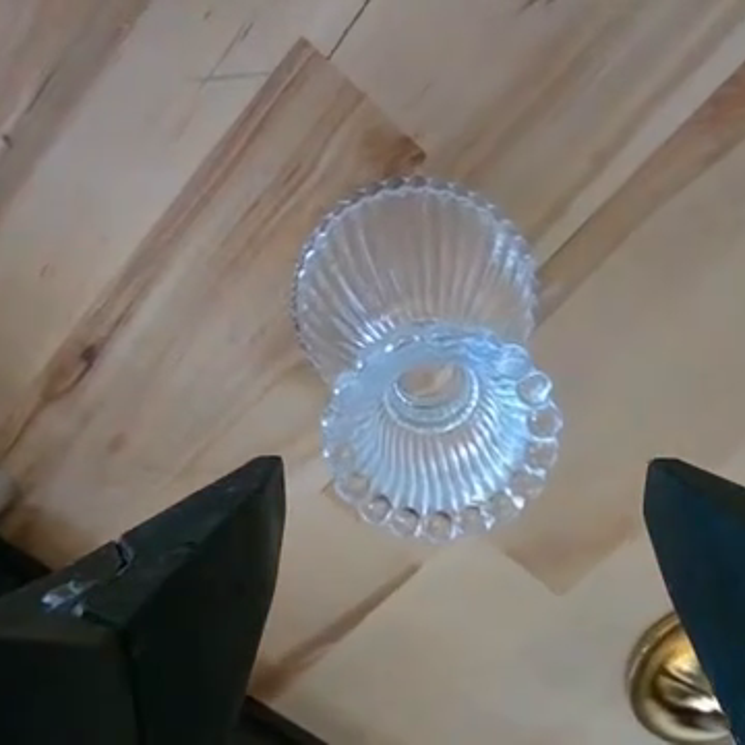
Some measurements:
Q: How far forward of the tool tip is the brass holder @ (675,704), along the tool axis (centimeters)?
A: 9.1 centimeters ahead.
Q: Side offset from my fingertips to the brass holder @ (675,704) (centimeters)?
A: 8.9 centimeters right, approximately.
